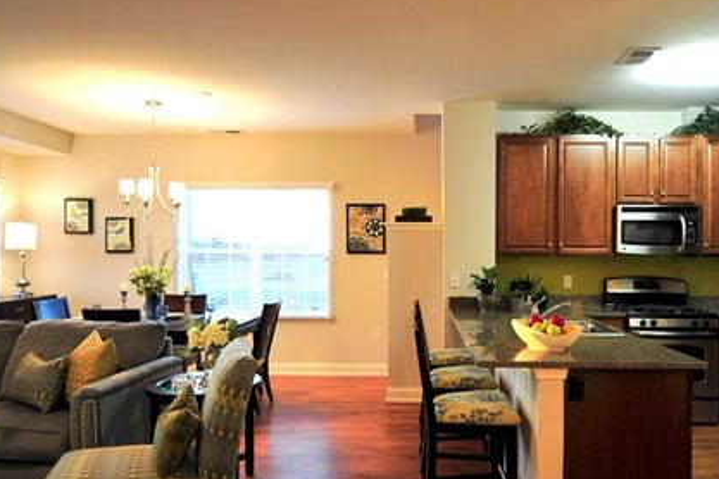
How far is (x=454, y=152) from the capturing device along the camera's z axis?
525 cm

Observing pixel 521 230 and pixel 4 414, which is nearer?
pixel 4 414

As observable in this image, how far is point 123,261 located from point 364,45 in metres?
4.39

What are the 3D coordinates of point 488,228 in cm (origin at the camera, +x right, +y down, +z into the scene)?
(109, -9, 521)

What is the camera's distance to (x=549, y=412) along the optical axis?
2.67 meters

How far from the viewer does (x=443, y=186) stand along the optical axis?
17.2 ft

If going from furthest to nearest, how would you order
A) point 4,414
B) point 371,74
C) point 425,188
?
point 425,188, point 371,74, point 4,414

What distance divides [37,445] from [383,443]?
6.95 feet

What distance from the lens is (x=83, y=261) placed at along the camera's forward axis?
7243 mm

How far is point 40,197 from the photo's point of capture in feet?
23.9

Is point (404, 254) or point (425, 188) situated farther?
point (425, 188)

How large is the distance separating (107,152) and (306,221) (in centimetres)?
230

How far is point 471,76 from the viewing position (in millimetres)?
4584

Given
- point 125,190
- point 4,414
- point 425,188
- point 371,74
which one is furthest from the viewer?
point 425,188

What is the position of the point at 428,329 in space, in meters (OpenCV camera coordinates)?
(0.62, 0.81, 5.53)

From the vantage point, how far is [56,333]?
390cm

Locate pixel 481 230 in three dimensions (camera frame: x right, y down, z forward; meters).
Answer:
(1.03, -0.08, 5.21)

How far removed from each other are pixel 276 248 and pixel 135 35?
3.41 m

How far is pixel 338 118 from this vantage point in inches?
241

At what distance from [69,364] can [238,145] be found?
389 cm

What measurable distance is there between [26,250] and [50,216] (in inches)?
17.8

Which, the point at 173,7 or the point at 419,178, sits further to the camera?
the point at 419,178

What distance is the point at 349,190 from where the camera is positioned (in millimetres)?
6925
